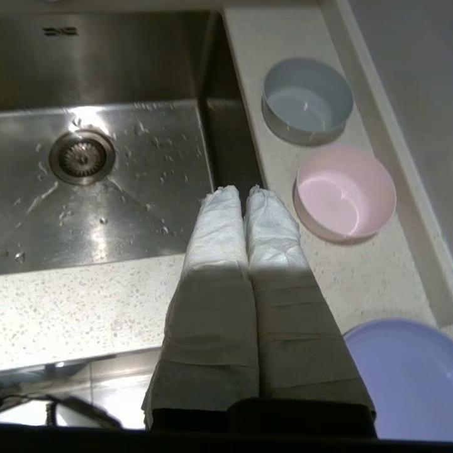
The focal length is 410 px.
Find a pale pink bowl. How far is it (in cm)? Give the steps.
Location: (344, 192)
Edge pixels: (295, 192), (396, 192)
Apparent size = 396 - 295 = 101 px
Real size ~ 11.9 cm
Distance from the camera = focal length * real size / apparent size = 410 * 11.9 / 101 = 48.3 cm
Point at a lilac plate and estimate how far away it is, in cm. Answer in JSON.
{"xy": [424, 383], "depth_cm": 42.5}
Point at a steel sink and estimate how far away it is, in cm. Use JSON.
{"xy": [74, 189], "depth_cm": 72.7}
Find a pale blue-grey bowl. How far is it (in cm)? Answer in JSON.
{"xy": [307, 100], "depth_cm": 56.6}
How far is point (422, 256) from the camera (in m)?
0.473
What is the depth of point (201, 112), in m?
0.798
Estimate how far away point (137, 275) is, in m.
0.447
